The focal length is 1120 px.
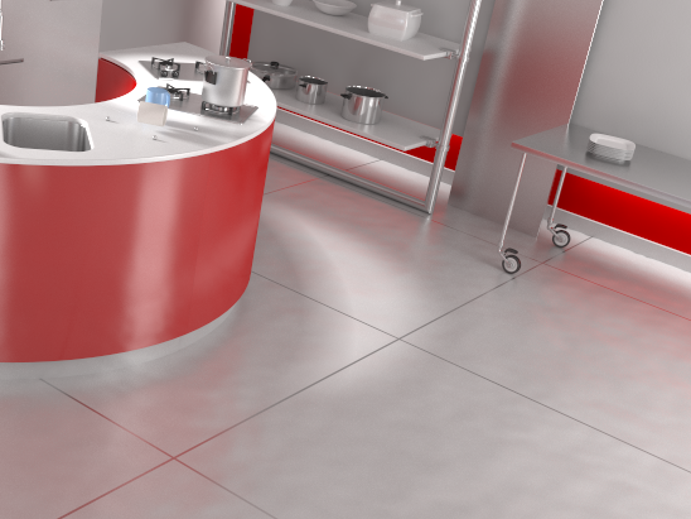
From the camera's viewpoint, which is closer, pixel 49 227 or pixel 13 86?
pixel 49 227

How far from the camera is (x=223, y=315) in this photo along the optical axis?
15.9 feet

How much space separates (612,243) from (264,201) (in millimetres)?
2059

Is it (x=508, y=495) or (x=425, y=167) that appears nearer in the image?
(x=508, y=495)

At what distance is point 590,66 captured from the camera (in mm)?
6260

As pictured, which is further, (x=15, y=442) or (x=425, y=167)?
(x=425, y=167)

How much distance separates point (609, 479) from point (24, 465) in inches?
84.5

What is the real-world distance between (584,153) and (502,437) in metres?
1.96

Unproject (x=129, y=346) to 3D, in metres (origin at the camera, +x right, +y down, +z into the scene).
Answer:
(-0.83, 0.33, 4.25)

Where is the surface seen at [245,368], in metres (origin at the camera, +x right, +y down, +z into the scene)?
(-0.41, 0.44, 4.50)

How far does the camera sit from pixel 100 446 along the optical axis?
3791mm

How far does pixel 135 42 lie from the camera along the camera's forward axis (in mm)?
7152

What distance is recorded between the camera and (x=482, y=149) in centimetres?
665

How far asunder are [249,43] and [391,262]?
2694mm

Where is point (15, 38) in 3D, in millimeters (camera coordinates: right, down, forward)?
(-1871, -1253, 6317)

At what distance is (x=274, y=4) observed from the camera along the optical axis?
22.3 ft

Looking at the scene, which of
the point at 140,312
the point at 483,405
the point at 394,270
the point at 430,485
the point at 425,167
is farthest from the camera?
the point at 425,167

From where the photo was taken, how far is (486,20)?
6540 mm

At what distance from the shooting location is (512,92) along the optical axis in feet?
21.2

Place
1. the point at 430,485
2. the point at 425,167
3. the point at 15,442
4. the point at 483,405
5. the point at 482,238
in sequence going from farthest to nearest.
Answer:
the point at 425,167, the point at 482,238, the point at 483,405, the point at 430,485, the point at 15,442

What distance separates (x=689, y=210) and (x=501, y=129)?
1130 mm

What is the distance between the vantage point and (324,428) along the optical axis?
4181 millimetres

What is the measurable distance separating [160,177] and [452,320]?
1.82 meters
